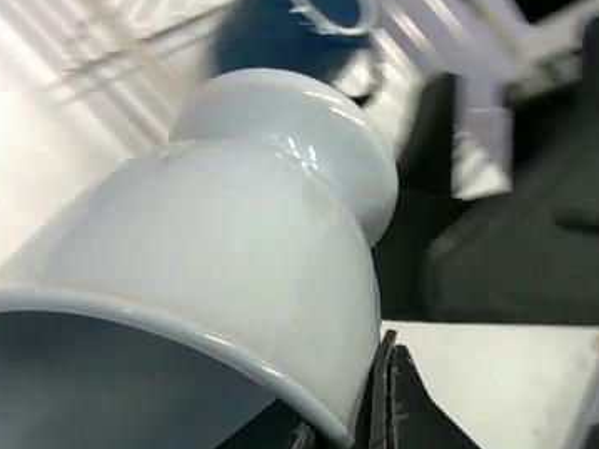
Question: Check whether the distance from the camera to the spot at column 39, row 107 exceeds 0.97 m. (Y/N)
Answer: N

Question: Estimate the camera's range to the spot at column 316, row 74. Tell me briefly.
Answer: Approximately 0.446 m.

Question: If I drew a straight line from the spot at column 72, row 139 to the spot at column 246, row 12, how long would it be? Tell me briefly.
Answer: Looks like 0.134 m.

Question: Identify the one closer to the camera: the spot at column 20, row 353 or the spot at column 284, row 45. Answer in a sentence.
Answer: It's the spot at column 20, row 353.

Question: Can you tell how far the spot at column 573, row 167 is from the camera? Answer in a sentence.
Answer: It's about 0.144 m away.

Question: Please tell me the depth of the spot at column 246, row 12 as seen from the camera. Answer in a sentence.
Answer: It's about 0.436 m away.

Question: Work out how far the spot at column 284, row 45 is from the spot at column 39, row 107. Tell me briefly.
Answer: approx 0.153 m

